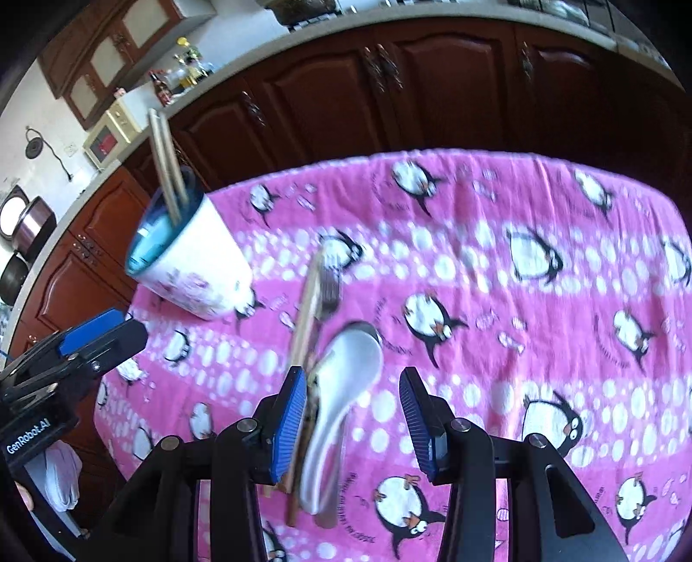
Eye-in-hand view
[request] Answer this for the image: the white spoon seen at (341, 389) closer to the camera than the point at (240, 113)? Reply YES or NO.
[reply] YES
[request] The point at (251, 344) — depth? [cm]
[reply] 24.6 centimeters
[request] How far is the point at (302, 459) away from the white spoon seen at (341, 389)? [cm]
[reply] 6.2 centimeters
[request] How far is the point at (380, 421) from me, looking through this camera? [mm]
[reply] 174 millimeters
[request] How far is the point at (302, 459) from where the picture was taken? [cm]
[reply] 17.1 centimeters
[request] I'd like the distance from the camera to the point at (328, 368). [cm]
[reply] 20.4 centimeters
